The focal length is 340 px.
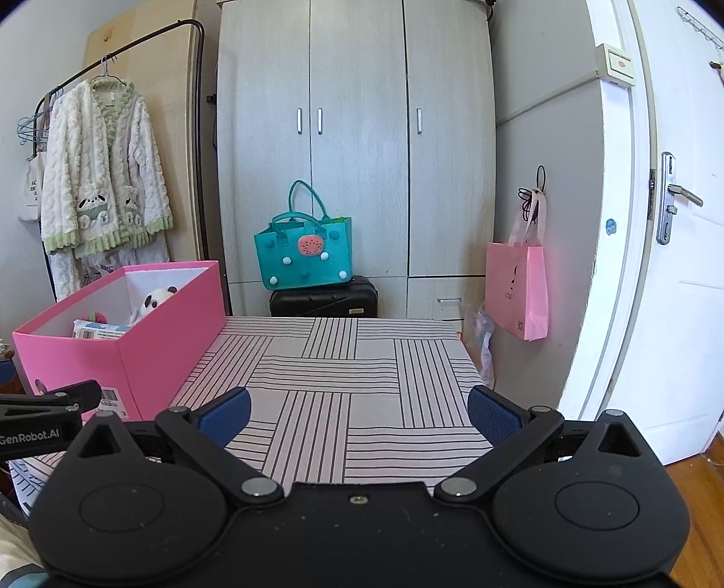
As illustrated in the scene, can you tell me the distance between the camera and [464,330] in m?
1.296

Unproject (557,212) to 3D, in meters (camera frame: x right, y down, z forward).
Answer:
(0.522, -0.271, 0.751)

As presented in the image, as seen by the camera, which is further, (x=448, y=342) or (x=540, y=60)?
(x=540, y=60)

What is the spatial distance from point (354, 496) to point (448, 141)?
123.8 cm

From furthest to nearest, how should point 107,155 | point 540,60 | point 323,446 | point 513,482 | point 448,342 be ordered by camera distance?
point 107,155 → point 540,60 → point 448,342 → point 323,446 → point 513,482

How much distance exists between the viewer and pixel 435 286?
1.272 metres

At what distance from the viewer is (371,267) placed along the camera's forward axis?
4.032 feet

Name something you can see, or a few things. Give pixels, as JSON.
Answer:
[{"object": "box", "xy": [122, 335]}]

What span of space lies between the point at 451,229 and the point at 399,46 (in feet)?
2.362

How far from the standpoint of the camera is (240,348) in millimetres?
452

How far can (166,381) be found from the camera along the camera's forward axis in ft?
1.063

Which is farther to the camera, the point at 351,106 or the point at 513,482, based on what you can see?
the point at 351,106

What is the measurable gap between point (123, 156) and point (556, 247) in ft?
4.602

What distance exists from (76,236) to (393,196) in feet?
3.489

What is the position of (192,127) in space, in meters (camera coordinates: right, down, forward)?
(-0.666, -0.752, 1.086)

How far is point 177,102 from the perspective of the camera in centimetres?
100.8

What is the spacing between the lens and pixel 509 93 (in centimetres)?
93.9

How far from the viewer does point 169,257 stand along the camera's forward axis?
4.047 feet
